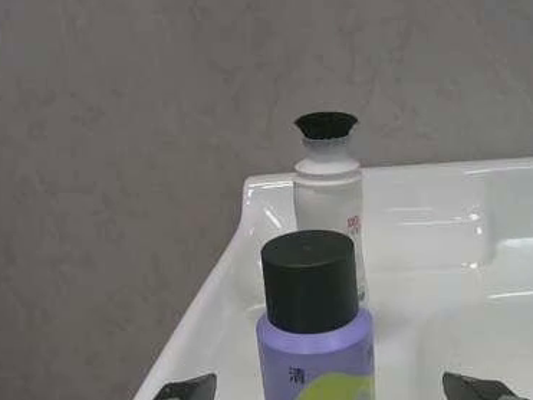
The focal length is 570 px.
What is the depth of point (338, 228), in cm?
31.6
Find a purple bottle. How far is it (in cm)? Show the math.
Location: (315, 333)
Endpoints: (257, 334), (372, 332)
Span in pixels = √((372 - 257)² + (334 - 332)²) = 115 px
Physical span ≈ 4.2 cm
Depth = focal length × physical span / span in pixels = 570 × 4.2 / 115 = 20.8 cm
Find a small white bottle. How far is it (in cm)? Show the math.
Location: (326, 177)
Endpoints: (295, 208), (361, 206)
Span in pixels = √((361 - 295)² + (208 - 206)²) = 66 px
Physical span ≈ 3.7 cm
Depth = focal length × physical span / span in pixels = 570 × 3.7 / 66 = 32.0 cm
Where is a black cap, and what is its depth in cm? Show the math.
Location: (308, 265)
Endpoints: (265, 286), (355, 277)
Span in pixels = √((355 - 265)² + (286 - 277)²) = 90 px
Physical span ≈ 3.2 cm
Depth = focal length × physical span / span in pixels = 570 × 3.2 / 90 = 20.3 cm
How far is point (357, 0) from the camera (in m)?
0.461
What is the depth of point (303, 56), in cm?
48.3
